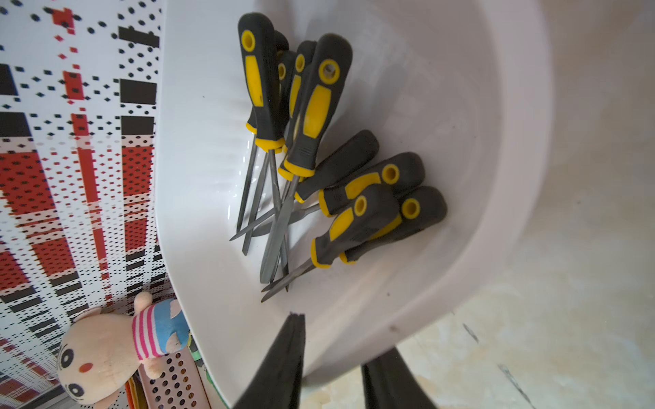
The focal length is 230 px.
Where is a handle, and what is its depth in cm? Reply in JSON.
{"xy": [328, 69], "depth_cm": 9.3}
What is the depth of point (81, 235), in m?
0.248
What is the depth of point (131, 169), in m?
0.224
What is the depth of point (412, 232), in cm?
10.0
